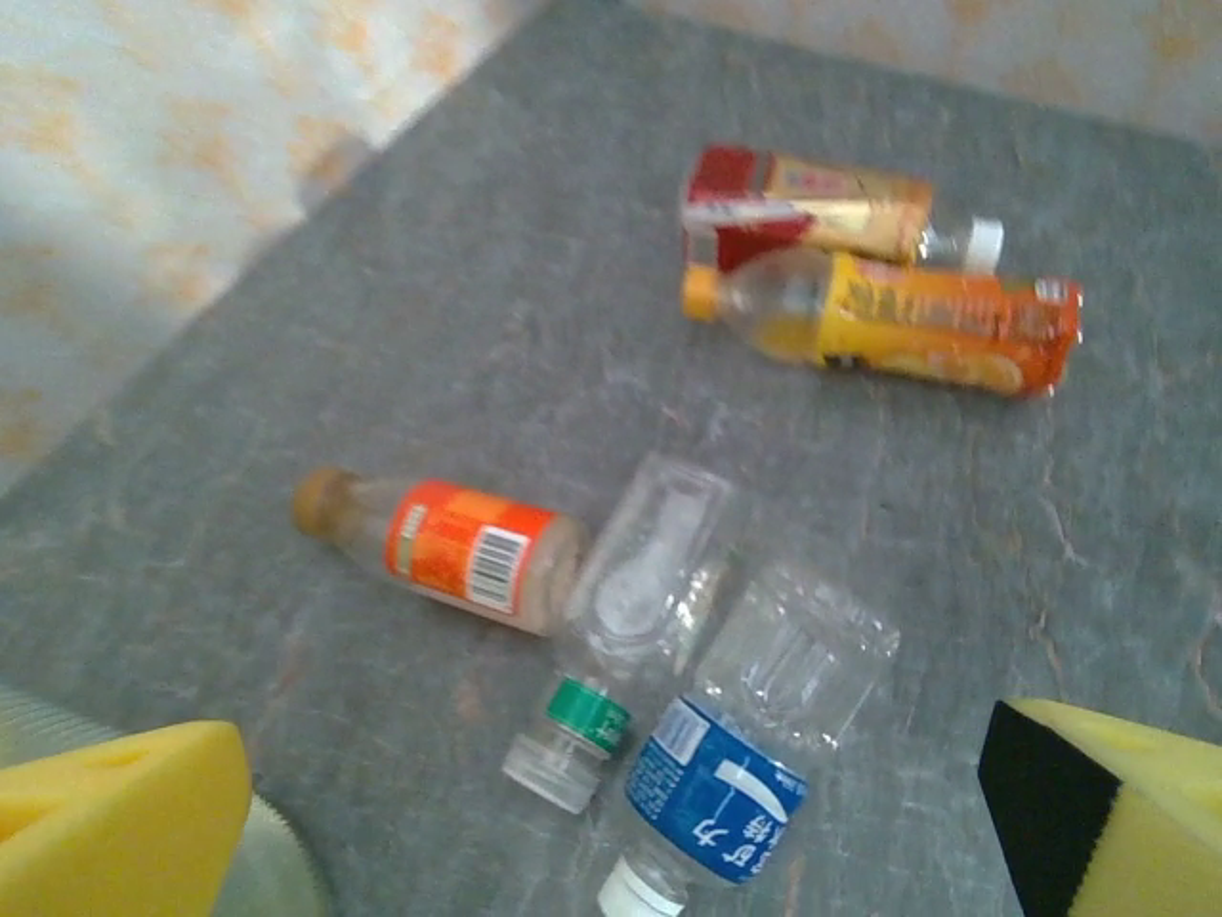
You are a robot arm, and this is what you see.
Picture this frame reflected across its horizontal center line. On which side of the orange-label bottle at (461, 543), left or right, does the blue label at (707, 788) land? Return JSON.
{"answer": "right"}
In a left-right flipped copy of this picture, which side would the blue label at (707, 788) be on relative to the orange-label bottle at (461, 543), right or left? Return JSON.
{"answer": "left"}
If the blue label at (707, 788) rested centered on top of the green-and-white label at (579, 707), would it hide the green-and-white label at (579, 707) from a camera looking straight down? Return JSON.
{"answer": "yes"}
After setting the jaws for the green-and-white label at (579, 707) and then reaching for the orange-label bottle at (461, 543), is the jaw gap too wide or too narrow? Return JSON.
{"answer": "too narrow"}
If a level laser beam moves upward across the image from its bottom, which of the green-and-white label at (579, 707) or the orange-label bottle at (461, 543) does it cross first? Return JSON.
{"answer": "the green-and-white label"}
